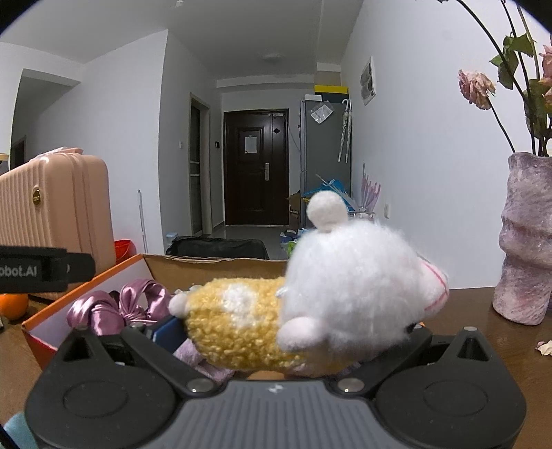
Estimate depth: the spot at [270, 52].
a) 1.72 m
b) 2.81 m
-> b
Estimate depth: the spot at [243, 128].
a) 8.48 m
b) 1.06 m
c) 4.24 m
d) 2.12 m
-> c
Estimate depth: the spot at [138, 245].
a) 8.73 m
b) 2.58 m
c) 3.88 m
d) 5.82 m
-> b
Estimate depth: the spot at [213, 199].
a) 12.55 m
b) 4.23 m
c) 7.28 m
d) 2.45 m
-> b
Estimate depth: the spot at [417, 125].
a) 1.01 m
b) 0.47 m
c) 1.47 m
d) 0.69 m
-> a
